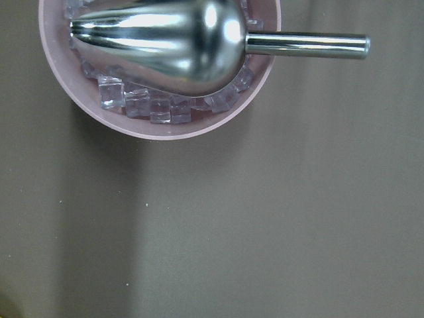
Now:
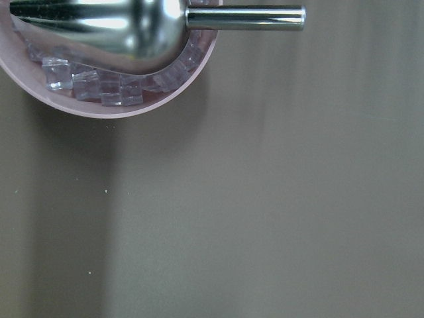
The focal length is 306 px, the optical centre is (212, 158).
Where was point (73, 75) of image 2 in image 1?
[125, 92]
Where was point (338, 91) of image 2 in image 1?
[383, 113]
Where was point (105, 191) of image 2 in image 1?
[146, 204]
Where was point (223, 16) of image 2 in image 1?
[283, 43]
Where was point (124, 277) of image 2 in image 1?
[159, 291]
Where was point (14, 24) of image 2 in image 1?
[72, 43]
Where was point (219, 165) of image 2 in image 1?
[259, 184]
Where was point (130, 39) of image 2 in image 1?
[187, 62]
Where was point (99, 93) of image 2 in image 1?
[149, 112]
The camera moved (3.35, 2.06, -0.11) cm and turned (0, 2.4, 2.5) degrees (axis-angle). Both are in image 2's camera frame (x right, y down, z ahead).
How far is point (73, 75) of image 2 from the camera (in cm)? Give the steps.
Match in image 1: (125, 92)
Lens distortion: small
Without the rotation = (125, 92) rotated by (0, -2.4, -2.5) degrees = (108, 95)
Shift in x = 108 − 73 = 35 px
Pixels from centre = 108 − 212 = -104 px
Depth = (focal length × move right − pixels from centre × move ahead) ÷ shift = (306 × 3.35 − (-104) × (-0.11)) ÷ 35 = (1025.1 − 11.44) ÷ 35 = 1013.66 ÷ 35 = 29.0 cm
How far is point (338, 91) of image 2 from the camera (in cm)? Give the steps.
Match in image 1: (383, 113)
Lens distortion: small
Without the rotation = (383, 113) rotated by (0, -2.4, -2.5) degrees = (365, 107)
Shift in x = 365 − 338 = 27 px
Pixels from centre = 365 − 212 = 153 px
Depth = (focal length × move right − pixels from centre × move ahead) ÷ shift = (306 × 3.35 − 153 × (-0.11)) ÷ 27 = (1025.1 − (-16.83)) ÷ 27 = 1041.93 ÷ 27 = 38.6 cm
